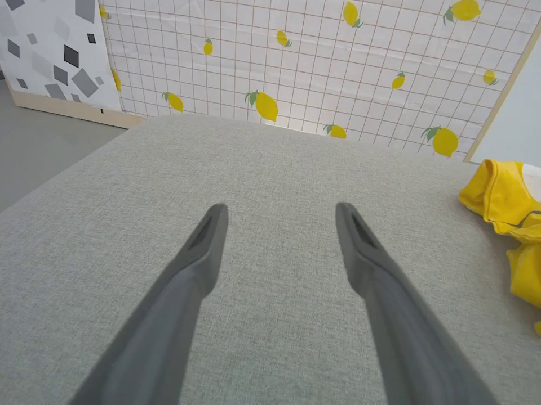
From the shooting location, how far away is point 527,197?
263 mm

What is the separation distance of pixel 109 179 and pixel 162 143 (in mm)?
95

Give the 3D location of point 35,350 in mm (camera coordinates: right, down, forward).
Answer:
(-145, 92, 166)

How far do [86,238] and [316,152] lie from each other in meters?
0.28

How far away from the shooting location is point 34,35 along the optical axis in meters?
0.94

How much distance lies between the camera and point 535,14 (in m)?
0.63

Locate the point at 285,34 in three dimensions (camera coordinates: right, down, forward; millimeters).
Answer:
(43, -488, 776)

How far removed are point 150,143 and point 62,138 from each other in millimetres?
920

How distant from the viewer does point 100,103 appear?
106.2 centimetres

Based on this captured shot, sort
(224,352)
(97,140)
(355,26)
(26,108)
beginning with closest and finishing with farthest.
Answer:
(224,352)
(355,26)
(97,140)
(26,108)

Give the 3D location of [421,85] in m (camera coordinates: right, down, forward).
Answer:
(0.438, -0.340, 0.782)

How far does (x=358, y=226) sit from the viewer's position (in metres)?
0.11

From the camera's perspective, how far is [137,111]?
104.7cm

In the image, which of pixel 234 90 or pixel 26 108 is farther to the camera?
pixel 26 108

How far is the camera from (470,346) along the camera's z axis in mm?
187

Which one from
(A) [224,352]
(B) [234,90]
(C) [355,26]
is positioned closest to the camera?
(A) [224,352]

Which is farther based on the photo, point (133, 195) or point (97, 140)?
point (97, 140)

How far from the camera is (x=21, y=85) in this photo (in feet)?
3.59

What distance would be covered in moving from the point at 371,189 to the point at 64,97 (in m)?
1.29

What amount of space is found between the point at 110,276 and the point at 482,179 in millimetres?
347

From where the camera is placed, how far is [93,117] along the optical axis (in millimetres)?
1111

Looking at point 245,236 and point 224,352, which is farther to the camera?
point 245,236

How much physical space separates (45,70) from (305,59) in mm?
1000
